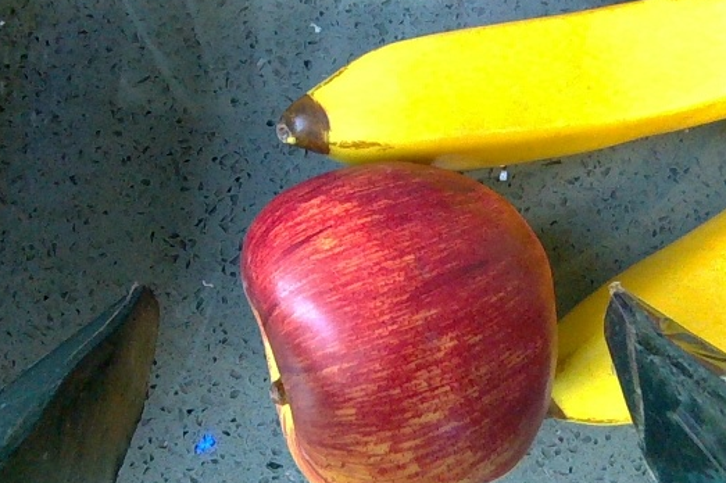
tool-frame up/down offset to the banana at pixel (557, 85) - up by 21 millimeters
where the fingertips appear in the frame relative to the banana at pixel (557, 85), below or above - below
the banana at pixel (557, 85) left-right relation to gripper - right
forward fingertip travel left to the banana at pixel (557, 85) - 59 millimeters
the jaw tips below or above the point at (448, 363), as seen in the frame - above
